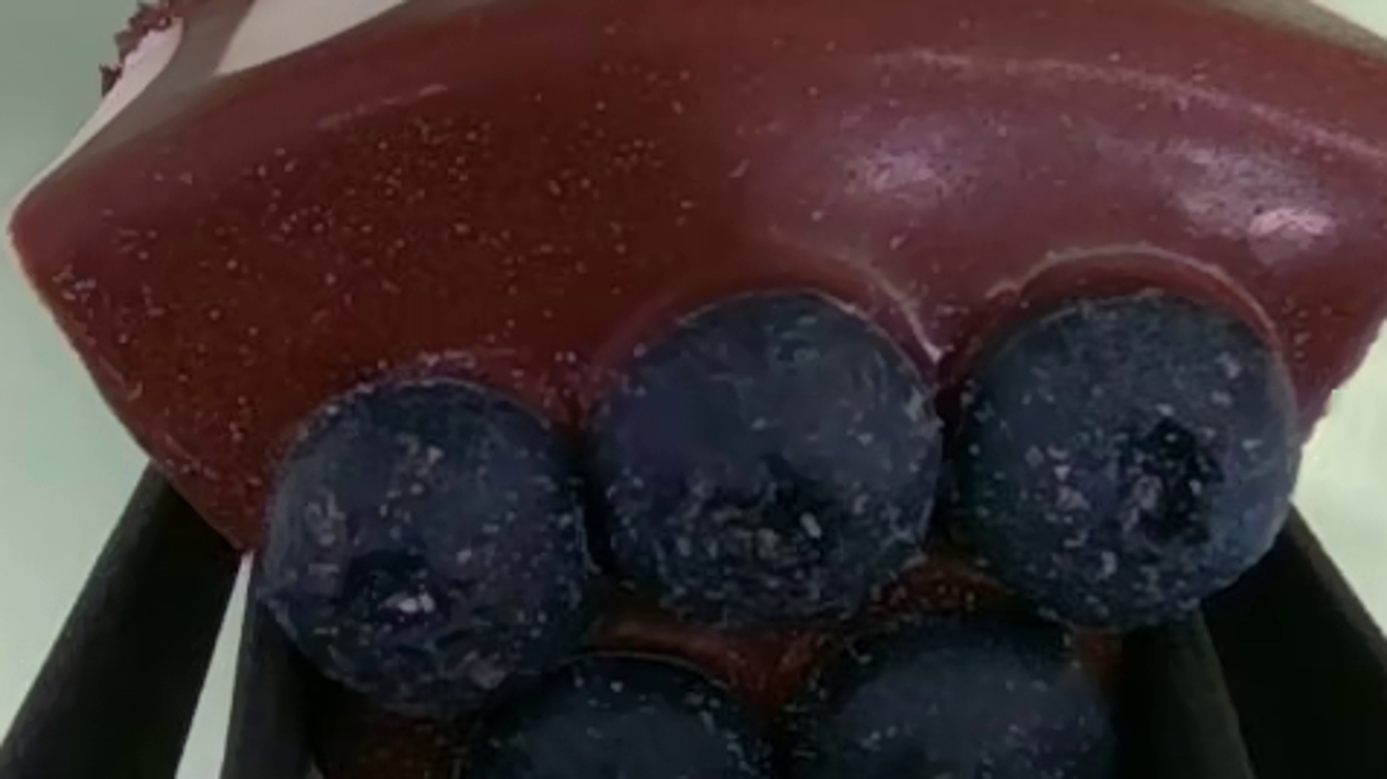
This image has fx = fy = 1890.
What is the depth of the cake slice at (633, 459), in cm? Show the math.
Real size ≈ 6.2 cm
Opposite edges: (59, 160), (1109, 707)
Size in the image = √((1109 − 59)² + (707 − 160)²) = 1184 px
Depth = focal length × real size / size in the image = 1890 × 6.2 / 1184 = 9.9 cm
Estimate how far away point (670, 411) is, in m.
0.091
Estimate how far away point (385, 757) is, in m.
0.107
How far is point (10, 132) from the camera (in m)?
0.163
